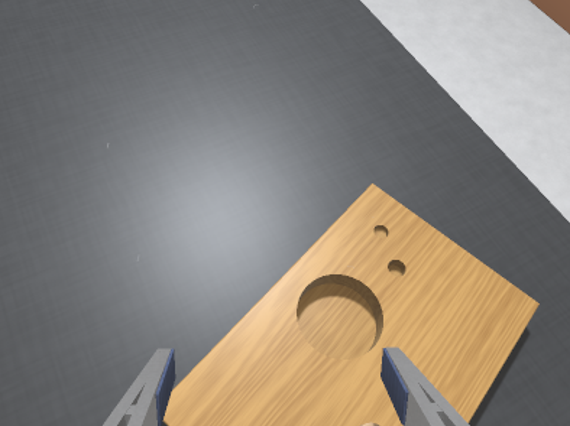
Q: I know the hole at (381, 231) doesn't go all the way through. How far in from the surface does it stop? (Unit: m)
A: 0.003
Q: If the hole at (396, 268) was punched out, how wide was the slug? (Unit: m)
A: 0.009
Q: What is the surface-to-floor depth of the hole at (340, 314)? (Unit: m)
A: 0.012
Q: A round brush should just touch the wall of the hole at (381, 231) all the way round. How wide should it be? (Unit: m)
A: 0.008
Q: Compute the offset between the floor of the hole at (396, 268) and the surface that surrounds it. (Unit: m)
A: 0.006
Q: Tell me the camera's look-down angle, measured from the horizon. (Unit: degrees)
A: 59
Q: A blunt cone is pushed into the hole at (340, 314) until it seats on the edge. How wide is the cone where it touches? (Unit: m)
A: 0.040
